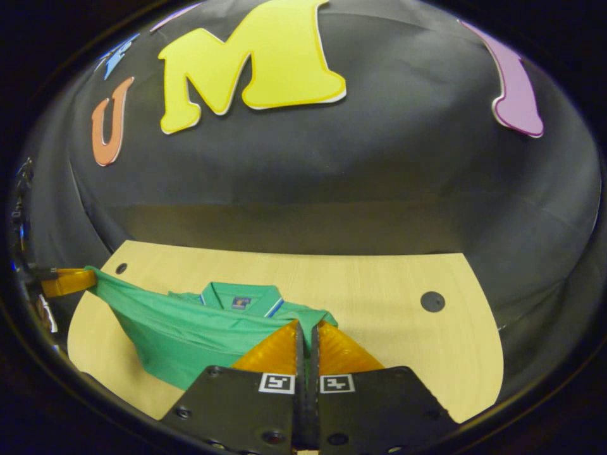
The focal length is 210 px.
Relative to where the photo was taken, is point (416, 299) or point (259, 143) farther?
point (416, 299)

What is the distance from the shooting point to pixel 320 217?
0.360 m

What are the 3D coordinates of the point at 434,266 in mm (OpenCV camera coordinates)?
(295, 100, 383)

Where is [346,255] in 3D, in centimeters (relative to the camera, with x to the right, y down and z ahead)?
(9.7, 7.3, 45.1)

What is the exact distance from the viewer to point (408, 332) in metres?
0.264

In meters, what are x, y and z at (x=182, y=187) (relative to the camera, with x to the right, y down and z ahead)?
(-0.242, -0.092, 0.346)

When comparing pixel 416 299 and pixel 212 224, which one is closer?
pixel 416 299

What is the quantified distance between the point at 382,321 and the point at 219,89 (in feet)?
1.684

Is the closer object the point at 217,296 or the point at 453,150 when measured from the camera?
the point at 453,150

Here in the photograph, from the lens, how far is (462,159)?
22.7 centimetres

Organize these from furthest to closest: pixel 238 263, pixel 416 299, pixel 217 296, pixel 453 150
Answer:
pixel 238 263, pixel 217 296, pixel 416 299, pixel 453 150

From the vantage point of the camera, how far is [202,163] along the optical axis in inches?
12.17

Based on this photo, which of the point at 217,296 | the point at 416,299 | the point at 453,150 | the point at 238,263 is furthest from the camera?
the point at 238,263

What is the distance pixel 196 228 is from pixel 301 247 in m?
0.253

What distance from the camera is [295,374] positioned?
0.222 feet

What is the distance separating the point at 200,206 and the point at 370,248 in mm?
369

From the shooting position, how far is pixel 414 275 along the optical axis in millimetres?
375

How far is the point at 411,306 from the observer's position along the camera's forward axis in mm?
309

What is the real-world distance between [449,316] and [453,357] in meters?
0.097

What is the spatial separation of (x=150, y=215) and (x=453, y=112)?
0.677 meters

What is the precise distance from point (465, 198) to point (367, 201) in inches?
7.53

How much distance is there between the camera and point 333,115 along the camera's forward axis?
0.769ft

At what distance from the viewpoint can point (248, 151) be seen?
28.8cm
